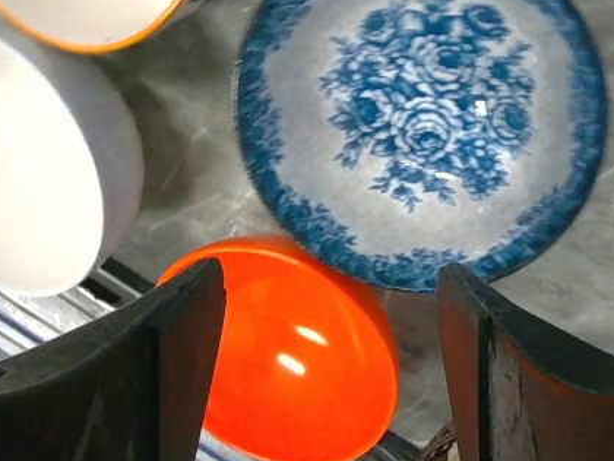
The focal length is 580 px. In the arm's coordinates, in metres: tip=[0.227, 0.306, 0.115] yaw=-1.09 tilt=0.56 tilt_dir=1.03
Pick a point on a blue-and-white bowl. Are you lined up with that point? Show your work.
Blue-and-white bowl: at (423, 92)
Going straight down, the gripper lands at: (416, 157)
Offset right in the image ~ 0.000 m
Offset up in the image ~ 0.025 m
Image right, in the arm's axes = (cos(yaw), sin(yaw)) = (cos(-1.09), sin(-1.09)) = (0.462, -0.887)
Image up, in the arm's axes = (-sin(yaw), cos(yaw)) = (0.887, 0.462)
Move = offset right * image right + offset up * image up = 0.000 * (0.462, -0.887) + 0.025 * (0.887, 0.462) = (0.022, 0.012) m
Goal = tip + move = (0.227, 0.306) + (0.022, 0.012) = (0.249, 0.318) m
Distance to move = sqrt(0.022**2 + 0.012**2) = 0.025 m
Lined up (within 0.02 m)? 0.025 >= 0.02, so no
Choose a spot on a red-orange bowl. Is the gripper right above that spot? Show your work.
Red-orange bowl: at (306, 373)
Going straight down, the gripper lands at: (416, 157)
Offset right in the image ~ -0.043 m
Offset up in the image ~ -0.106 m
Image right, in the arm's axes = (cos(yaw), sin(yaw)) = (cos(-1.09), sin(-1.09)) = (0.462, -0.887)
Image up, in the arm's axes = (-sin(yaw), cos(yaw)) = (0.887, 0.462)
Move = offset right * image right + offset up * image up = -0.043 * (0.462, -0.887) + (-0.106) * (0.887, 0.462) = (-0.114, -0.011) m
Goal = tip + move = (0.227, 0.306) + (-0.114, -0.011) = (0.113, 0.295) m
Distance to move = sqrt((-0.114)**2 + (-0.011)**2) = 0.115 m
Lined up (within 0.02 m)? 0.115 >= 0.02, so no
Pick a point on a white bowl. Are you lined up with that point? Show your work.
White bowl: at (8, 148)
Going straight down, the gripper lands at: (416, 157)
Offset right in the image ~ -0.175 m
Offset up in the image ~ -0.005 m
Image right, in the arm's axes = (cos(yaw), sin(yaw)) = (cos(-1.09), sin(-1.09)) = (0.462, -0.887)
Image up, in the arm's axes = (-sin(yaw), cos(yaw)) = (0.887, 0.462)
Move = offset right * image right + offset up * image up = -0.175 * (0.462, -0.887) + (-0.005) * (0.887, 0.462) = (-0.085, 0.153) m
Goal = tip + move = (0.227, 0.306) + (-0.085, 0.153) = (0.142, 0.459) m
Distance to move = sqrt((-0.085)**2 + 0.153**2) = 0.175 m
Lined up (within 0.02 m)? 0.175 >= 0.02, so no
